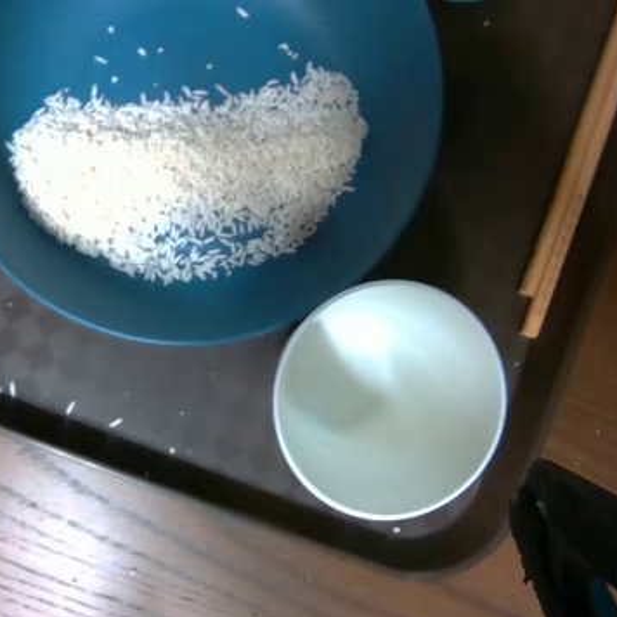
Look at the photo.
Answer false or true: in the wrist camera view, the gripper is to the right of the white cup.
false

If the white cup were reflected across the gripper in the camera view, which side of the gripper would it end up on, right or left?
left

